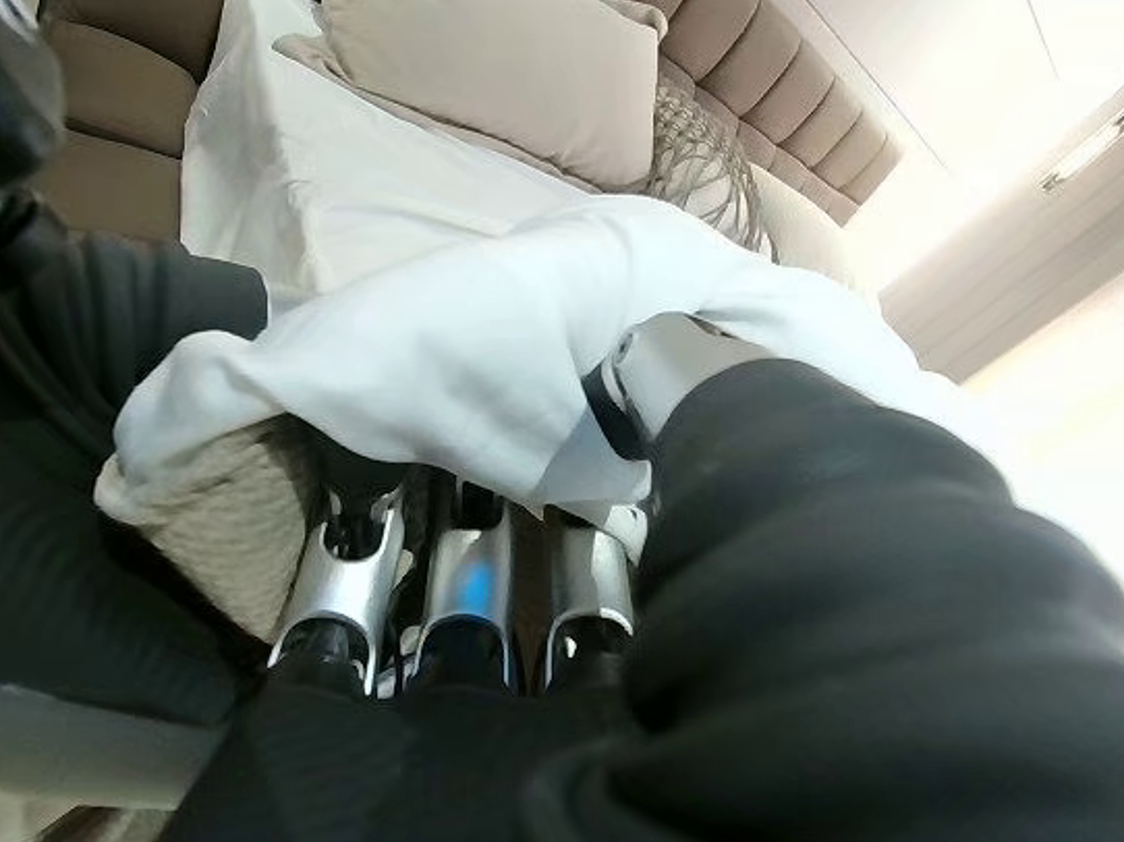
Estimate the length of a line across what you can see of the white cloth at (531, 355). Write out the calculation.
True size ≈ 4.4 cm
Edge pixels: (506, 236), (564, 504)
Apparent size = √((564 − 506)² + (504 − 236)²) = 274 px
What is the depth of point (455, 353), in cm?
9.1
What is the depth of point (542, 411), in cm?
9.8
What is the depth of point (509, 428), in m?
0.10
